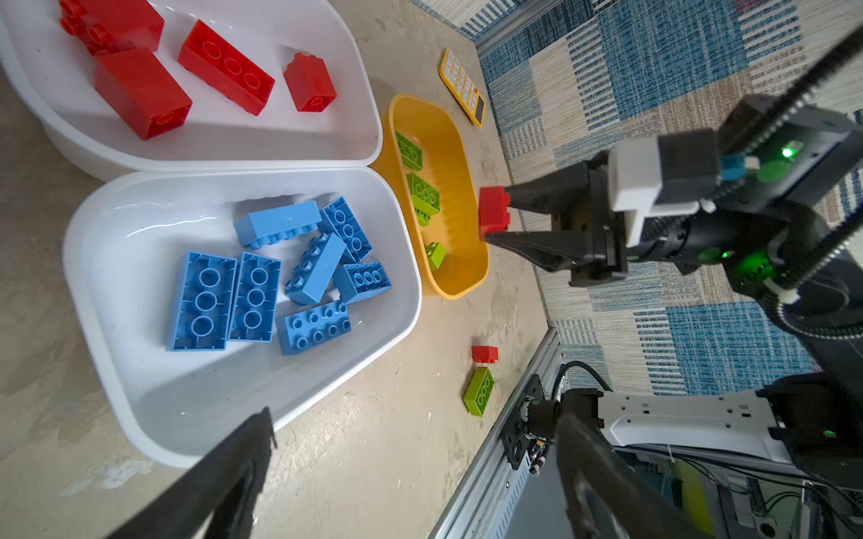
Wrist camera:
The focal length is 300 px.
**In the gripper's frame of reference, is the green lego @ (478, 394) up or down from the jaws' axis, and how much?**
Down: 0.286 metres.

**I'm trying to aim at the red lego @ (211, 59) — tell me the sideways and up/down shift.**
Left: 0.159 metres, up: 0.115 metres.

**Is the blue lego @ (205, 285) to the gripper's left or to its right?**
Left.

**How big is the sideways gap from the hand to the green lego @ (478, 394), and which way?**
Right: 0.100 metres.

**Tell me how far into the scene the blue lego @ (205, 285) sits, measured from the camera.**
Approx. 0.213 metres.

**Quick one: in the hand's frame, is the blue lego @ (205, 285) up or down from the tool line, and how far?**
Down: 0.022 metres.

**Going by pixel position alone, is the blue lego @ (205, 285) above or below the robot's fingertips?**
Above.

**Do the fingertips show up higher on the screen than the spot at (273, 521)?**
Yes.

